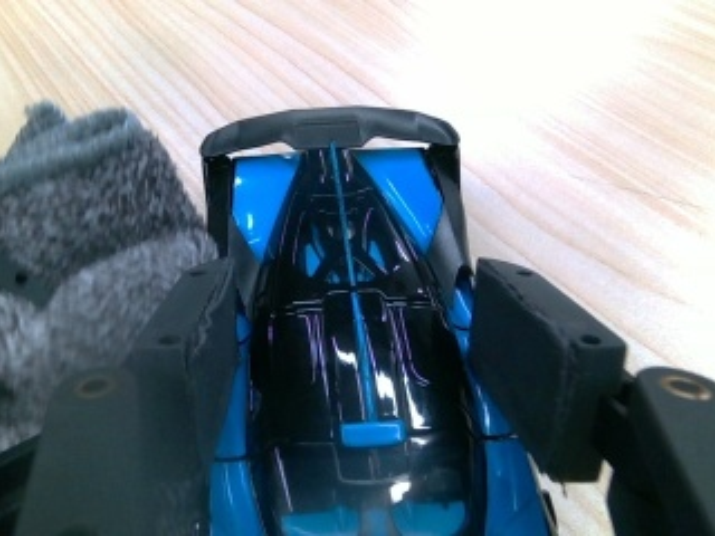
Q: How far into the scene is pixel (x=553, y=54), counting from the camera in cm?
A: ~21.3cm
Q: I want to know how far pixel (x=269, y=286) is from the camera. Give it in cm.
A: ~9.2cm
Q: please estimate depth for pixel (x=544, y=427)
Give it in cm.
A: ~7.3cm
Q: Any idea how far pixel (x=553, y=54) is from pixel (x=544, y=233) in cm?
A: ~9.9cm
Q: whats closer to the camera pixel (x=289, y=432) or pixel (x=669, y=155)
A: Pixel (x=289, y=432)
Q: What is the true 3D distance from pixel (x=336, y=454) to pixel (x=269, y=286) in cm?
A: ~3.4cm
